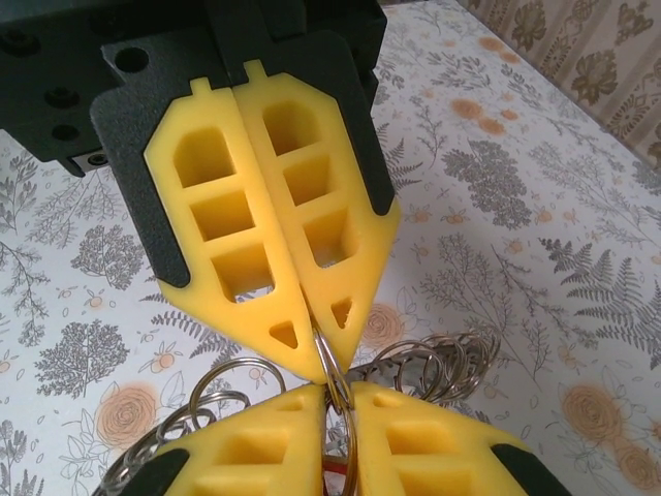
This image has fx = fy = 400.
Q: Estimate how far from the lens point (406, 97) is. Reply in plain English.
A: It's about 0.51 metres away.
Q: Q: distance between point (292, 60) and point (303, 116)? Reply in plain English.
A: roughly 0.01 metres
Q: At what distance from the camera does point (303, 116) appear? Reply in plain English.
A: Somewhere near 0.09 metres.
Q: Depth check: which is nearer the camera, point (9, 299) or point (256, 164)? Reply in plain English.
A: Point (256, 164) is closer.
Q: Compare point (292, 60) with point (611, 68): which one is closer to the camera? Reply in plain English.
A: Point (292, 60), I think.
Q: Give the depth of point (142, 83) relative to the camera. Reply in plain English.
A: Estimated at 0.08 metres.
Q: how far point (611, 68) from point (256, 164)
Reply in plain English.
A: Close to 0.62 metres.
